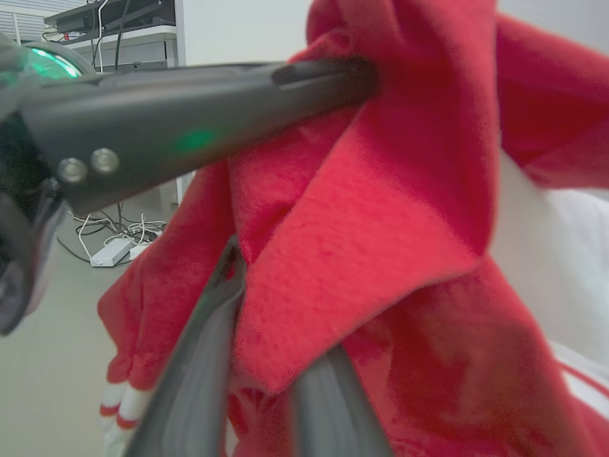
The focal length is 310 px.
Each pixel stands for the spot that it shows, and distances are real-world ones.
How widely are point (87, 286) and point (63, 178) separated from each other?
114.3cm

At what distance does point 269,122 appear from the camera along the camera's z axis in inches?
2.79

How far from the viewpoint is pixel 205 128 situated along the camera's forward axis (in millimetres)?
63

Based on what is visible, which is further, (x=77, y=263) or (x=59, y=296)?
(x=77, y=263)

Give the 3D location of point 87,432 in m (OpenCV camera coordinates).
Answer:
(-0.416, 0.396, 0.538)

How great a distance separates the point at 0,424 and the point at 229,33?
0.91m

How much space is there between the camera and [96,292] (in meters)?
0.92

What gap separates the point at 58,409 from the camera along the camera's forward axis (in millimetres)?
568

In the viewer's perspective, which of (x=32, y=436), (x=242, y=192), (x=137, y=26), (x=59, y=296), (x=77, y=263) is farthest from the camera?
(x=77, y=263)

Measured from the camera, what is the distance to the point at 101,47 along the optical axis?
0.81 m

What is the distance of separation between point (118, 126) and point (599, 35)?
557 mm

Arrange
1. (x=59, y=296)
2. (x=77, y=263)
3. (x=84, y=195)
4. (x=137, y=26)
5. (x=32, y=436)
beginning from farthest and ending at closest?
(x=77, y=263)
(x=59, y=296)
(x=137, y=26)
(x=32, y=436)
(x=84, y=195)

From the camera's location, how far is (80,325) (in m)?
0.79

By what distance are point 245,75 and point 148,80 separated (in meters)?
0.02

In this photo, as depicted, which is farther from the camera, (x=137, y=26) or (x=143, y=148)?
(x=137, y=26)

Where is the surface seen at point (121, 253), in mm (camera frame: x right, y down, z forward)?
(-720, 99, 1142)

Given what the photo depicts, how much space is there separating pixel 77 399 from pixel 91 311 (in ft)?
1.03

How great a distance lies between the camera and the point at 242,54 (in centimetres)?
60.6

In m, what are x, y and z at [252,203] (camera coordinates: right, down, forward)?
(-0.014, -0.007, 0.080)

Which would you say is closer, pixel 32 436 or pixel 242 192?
pixel 242 192

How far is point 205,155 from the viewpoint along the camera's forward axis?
67mm

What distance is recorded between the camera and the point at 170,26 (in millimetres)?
694
